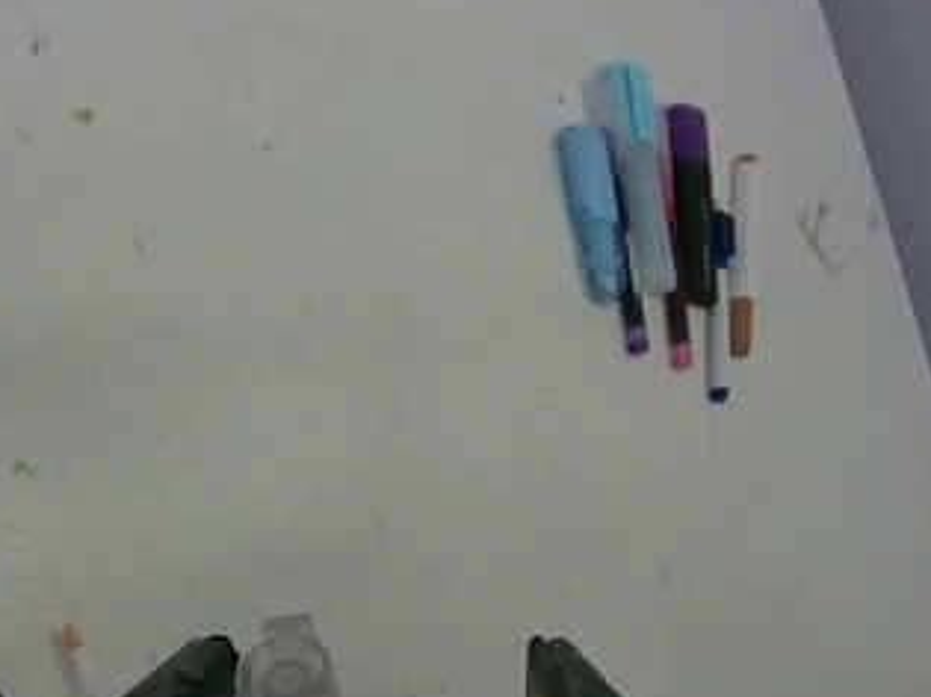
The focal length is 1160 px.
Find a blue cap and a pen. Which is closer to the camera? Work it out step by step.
Blue cap: at (580, 146), depth ≈ 53.3 cm
Pen: at (687, 119), depth ≈ 59.0 cm
Comparison: 53.3 < 59.0
Closer: blue cap
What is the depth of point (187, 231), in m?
0.401
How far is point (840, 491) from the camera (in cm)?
62.7
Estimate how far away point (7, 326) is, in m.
0.353
